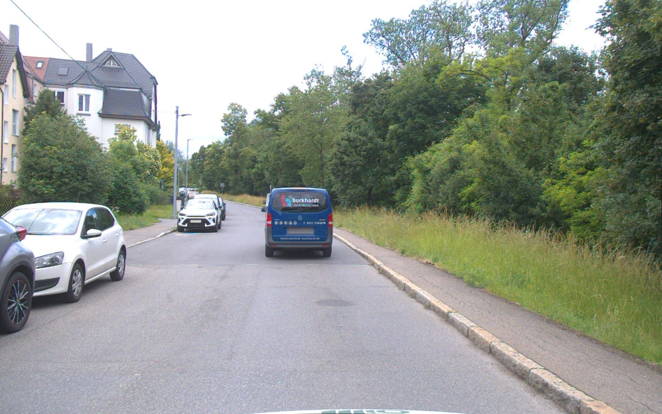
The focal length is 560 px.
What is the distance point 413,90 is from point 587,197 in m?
22.4

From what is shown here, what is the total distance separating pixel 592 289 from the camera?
28.4 feet

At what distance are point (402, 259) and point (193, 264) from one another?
16.9ft

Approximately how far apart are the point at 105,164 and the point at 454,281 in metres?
20.6

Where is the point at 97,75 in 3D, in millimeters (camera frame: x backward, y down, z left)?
(-59332, -13049, 25454)

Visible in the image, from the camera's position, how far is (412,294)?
9.61 metres

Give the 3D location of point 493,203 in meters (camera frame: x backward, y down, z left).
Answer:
(-18.43, 0.00, -5.21)

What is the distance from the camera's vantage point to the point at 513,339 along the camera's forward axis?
5949mm

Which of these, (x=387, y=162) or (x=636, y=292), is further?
(x=387, y=162)

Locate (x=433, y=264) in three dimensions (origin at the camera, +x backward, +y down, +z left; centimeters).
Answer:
(-1369, 141, -240)

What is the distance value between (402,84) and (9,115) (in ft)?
106

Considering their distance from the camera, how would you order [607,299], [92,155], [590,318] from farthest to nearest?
[92,155] > [607,299] > [590,318]

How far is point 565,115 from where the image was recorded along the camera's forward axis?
1925 cm

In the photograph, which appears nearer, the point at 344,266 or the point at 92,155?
the point at 344,266

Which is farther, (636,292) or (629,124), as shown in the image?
(629,124)

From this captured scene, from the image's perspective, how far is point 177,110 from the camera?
3919 centimetres

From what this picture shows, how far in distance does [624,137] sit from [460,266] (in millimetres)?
4218

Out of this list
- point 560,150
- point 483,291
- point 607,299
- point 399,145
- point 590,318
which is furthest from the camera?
point 399,145

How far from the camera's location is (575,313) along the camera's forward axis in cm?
847

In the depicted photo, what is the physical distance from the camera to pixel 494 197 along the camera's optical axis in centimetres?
1865

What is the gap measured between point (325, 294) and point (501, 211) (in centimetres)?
1083

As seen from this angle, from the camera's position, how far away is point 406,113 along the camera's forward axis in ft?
126

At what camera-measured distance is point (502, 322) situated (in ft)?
22.5
